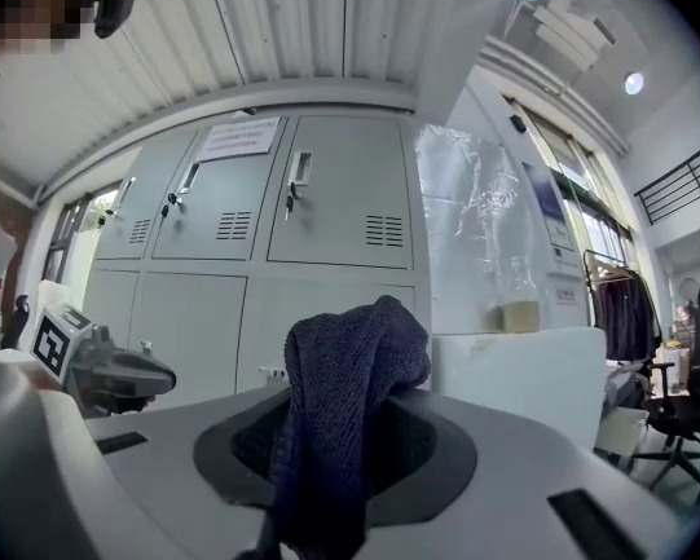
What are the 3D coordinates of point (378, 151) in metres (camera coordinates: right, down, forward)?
(0.068, -0.296, 0.408)

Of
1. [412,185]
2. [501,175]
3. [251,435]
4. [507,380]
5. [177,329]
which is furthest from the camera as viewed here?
[501,175]

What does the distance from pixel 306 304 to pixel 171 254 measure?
0.32 metres

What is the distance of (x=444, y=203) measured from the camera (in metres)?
0.47

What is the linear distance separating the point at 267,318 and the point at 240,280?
8.9 cm

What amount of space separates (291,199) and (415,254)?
0.797 ft

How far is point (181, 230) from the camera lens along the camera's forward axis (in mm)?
338

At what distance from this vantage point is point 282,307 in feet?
1.02

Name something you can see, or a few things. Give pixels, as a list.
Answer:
- dark blue cloth (342, 401)

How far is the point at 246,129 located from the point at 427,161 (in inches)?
20.24

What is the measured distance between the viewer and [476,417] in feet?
0.19

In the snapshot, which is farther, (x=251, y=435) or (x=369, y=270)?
(x=369, y=270)

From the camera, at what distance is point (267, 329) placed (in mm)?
299

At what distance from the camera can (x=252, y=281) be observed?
31.9 cm

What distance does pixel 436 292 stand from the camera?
1.355ft

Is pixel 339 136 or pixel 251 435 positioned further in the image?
pixel 339 136

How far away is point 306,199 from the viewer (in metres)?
0.36

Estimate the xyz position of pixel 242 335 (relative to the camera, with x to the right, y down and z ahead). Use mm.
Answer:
(-180, 93, 294)
